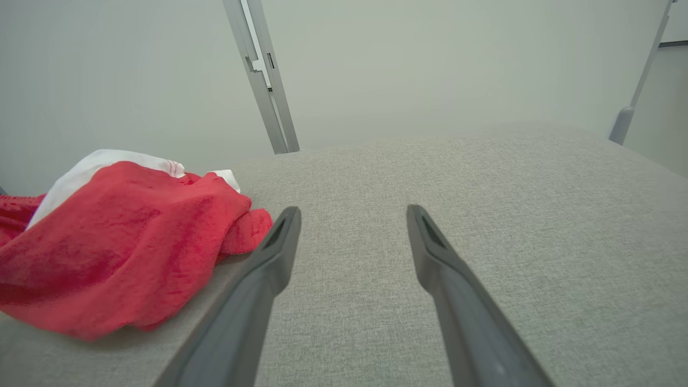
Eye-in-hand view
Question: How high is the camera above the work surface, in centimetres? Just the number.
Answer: 18.2

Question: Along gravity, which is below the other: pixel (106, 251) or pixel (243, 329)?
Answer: pixel (106, 251)

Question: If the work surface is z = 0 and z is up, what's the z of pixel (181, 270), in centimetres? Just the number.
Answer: 3.8

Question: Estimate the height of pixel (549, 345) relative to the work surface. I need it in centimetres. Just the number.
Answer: 0.0

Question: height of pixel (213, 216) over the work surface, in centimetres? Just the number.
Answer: 6.0

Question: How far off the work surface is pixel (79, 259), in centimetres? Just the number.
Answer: 7.0

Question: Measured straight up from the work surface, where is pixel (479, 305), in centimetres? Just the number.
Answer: 11.7

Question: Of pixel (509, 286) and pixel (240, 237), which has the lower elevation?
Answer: pixel (509, 286)

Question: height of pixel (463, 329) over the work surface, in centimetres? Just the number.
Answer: 11.6

